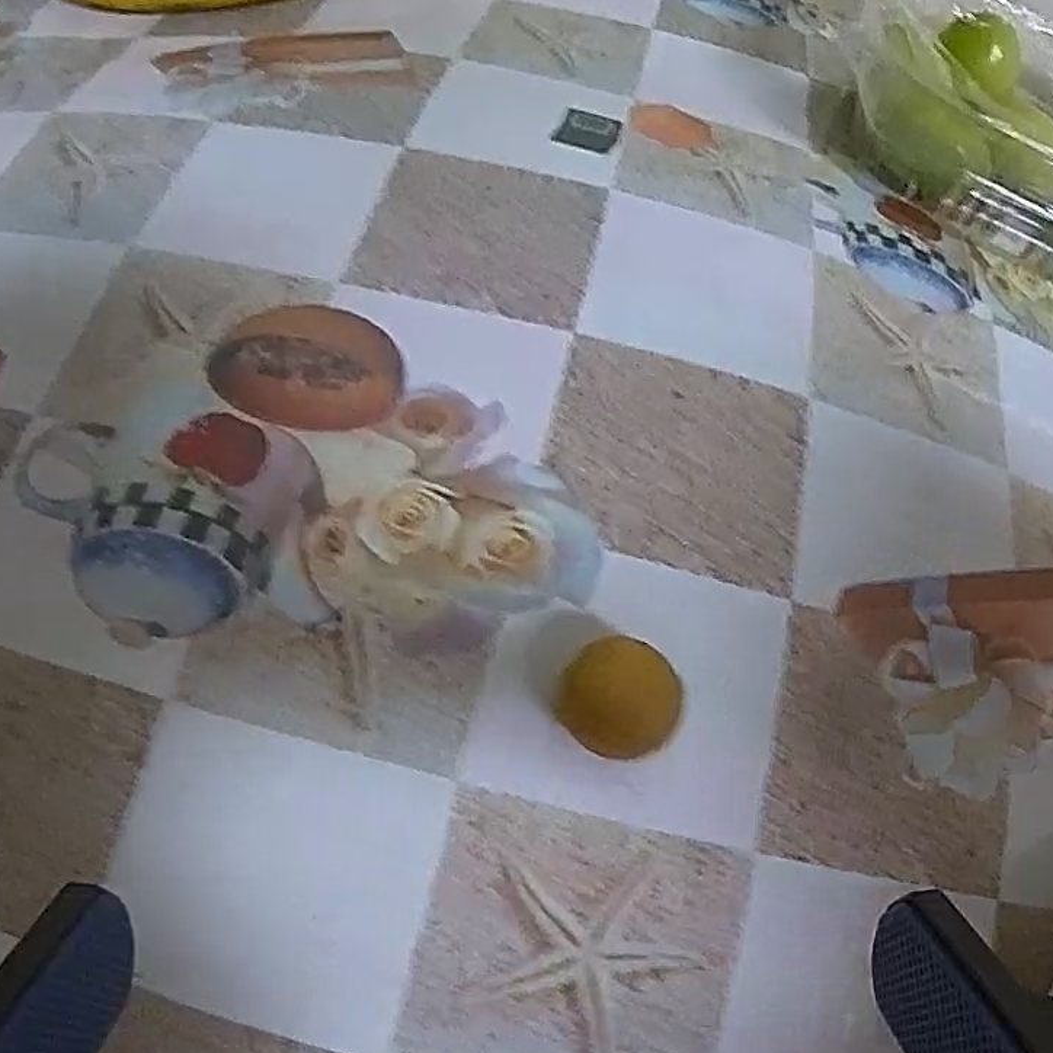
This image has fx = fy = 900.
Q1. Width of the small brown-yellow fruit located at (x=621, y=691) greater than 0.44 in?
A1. Yes.

